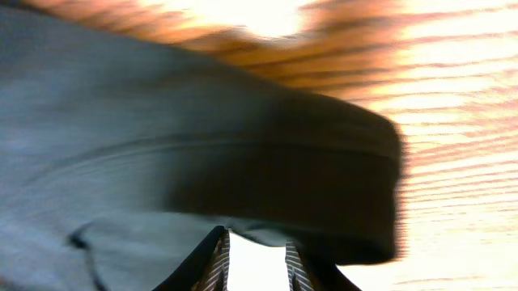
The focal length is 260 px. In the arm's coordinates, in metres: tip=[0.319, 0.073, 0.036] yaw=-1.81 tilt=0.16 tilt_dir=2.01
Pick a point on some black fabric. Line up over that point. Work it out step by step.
Black fabric: at (163, 148)
Going straight down, the gripper lands at: (263, 196)
Error right in the image ~ -0.047 m
Error up in the image ~ 0.015 m
Image right, in the arm's axes = (cos(yaw), sin(yaw)) = (cos(-1.81), sin(-1.81)) = (-0.237, -0.972)
Image up, in the arm's axes = (-sin(yaw), cos(yaw)) = (0.972, -0.237)
Move = error right * image right + error up * image up = -0.047 * (-0.237, -0.972) + 0.015 * (0.972, -0.237) = (0.026, 0.042) m
Target = tip + move = (0.319, 0.073) + (0.026, 0.042) = (0.345, 0.115) m
Length of the move = sqrt(0.026**2 + 0.042**2) = 0.049 m
Lined up already (within 0.02 m)? 0.049 >= 0.02, so no
